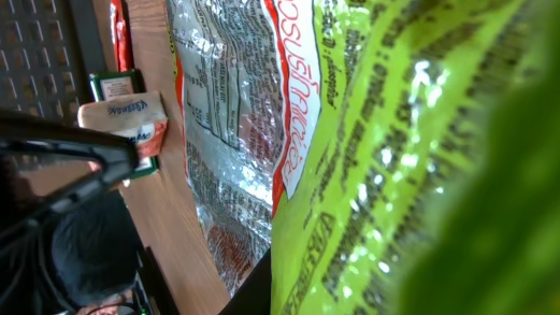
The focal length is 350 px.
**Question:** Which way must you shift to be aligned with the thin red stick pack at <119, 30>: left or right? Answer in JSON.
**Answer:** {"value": "left"}

